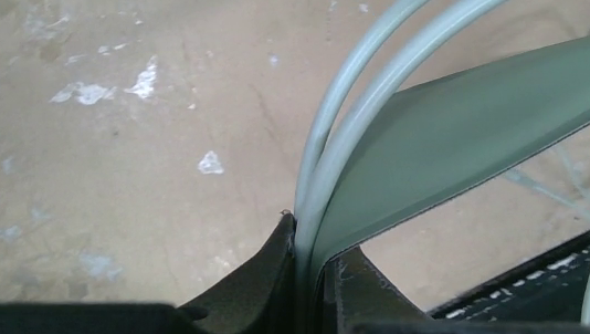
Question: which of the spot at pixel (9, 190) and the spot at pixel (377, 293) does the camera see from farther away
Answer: spot at pixel (9, 190)

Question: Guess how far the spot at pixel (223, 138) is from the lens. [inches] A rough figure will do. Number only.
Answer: 13

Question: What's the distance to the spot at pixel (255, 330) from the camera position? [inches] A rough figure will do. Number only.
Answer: 3

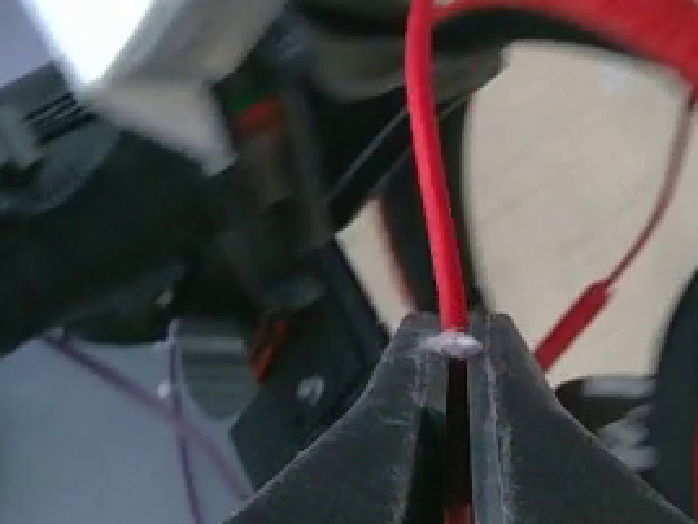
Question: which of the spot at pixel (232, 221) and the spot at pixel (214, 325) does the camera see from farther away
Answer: spot at pixel (214, 325)

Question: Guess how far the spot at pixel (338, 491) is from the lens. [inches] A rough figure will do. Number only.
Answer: 3

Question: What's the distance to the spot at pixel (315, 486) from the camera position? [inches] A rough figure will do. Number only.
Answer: 4

